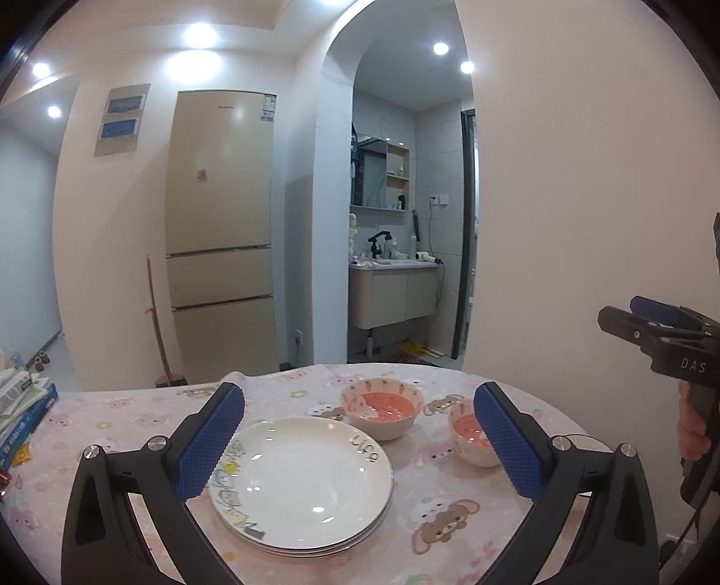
Compute the depth of pixel (411, 358) in camera coordinates. Round it.
Answer:
232 cm
Does pixel (366, 334) appear deeper in the image than pixel (410, 429)?
Answer:
yes
Looking at this photo, is pixel (254, 486) or pixel (209, 290) farther from where the picture was taken?
Answer:
pixel (209, 290)
How far is pixel (581, 173) from where the picture was taken? Round it.
Answer:
40 cm
Check whether the distance from the camera to pixel (457, 171) is below 100 cm.
Answer:
no
